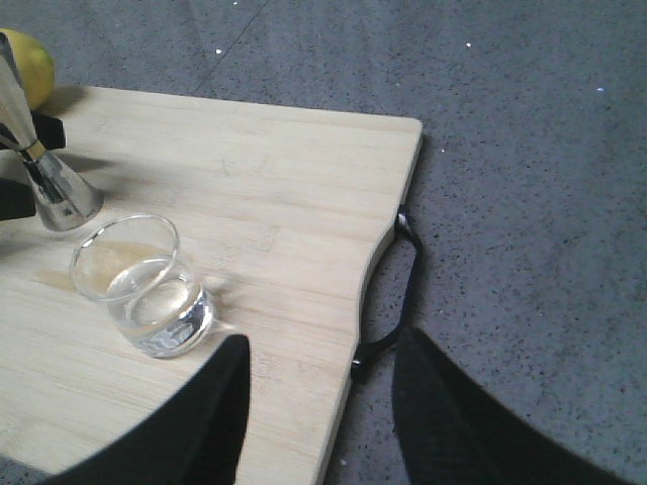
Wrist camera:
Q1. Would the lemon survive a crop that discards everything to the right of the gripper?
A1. yes

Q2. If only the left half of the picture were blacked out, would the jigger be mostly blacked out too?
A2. yes

